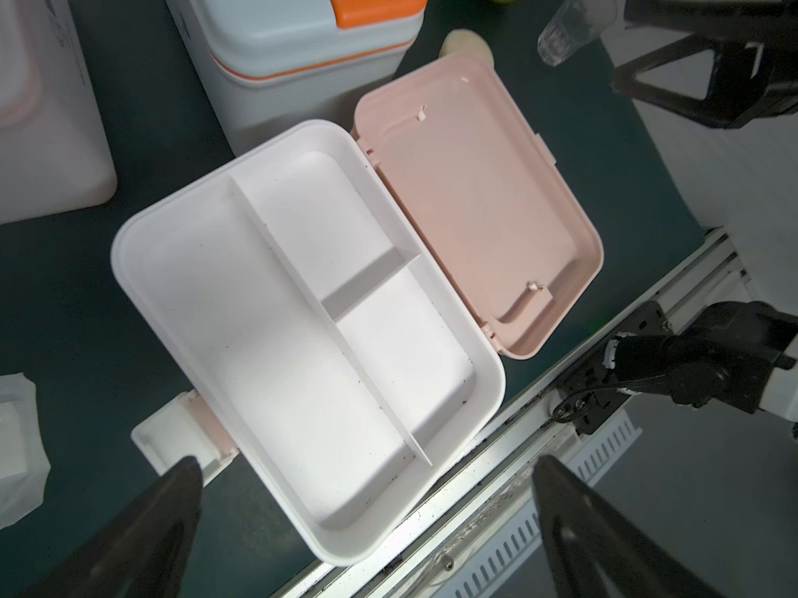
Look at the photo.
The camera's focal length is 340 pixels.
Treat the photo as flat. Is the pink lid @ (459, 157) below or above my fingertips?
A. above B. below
A
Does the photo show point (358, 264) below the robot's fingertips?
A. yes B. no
B
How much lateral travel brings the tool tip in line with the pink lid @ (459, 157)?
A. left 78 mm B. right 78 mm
B
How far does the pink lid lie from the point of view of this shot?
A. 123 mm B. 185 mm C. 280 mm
C
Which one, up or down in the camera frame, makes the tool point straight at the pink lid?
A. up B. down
A
